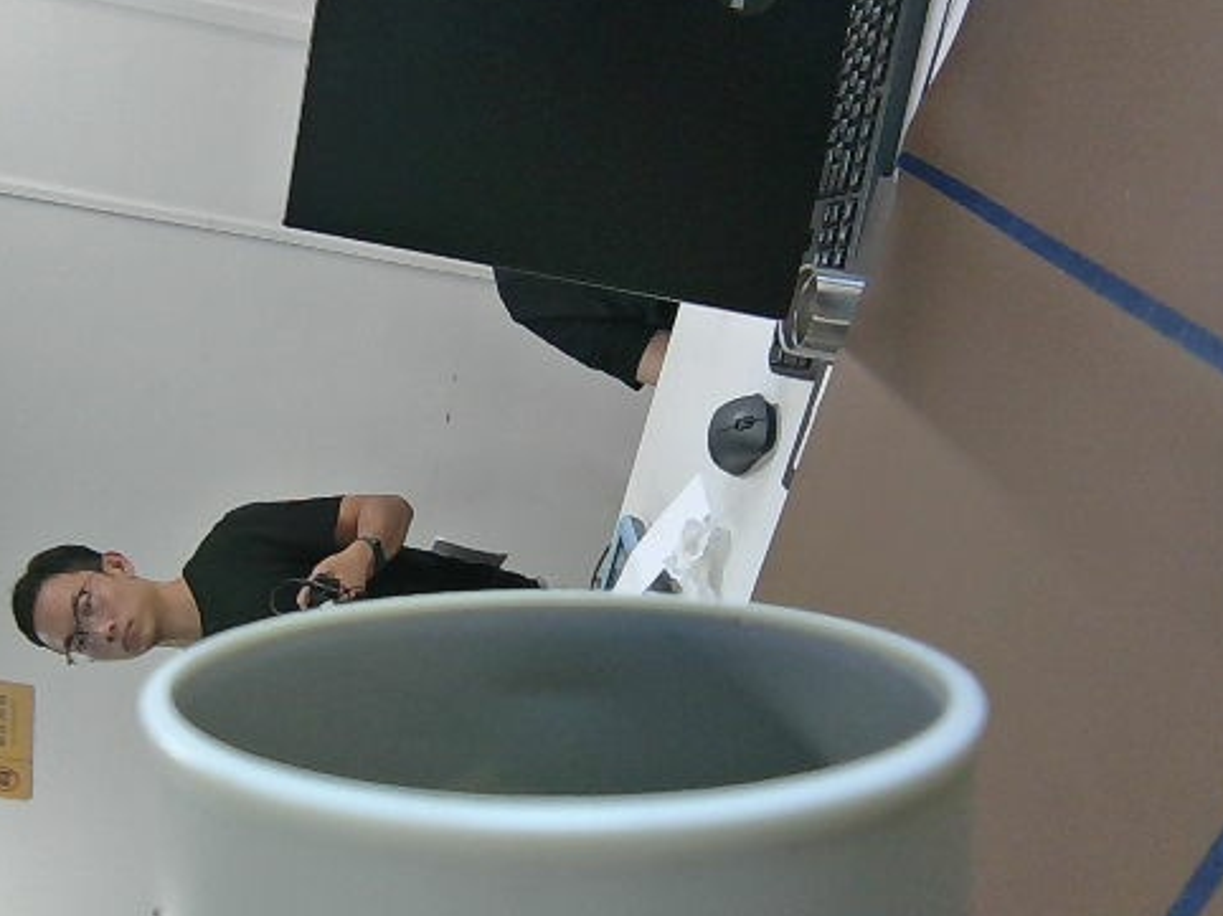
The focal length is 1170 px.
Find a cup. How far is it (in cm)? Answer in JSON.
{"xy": [536, 853], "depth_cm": 9.3}
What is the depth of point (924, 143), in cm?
65.7
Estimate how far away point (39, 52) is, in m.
2.503
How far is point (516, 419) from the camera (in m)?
2.843
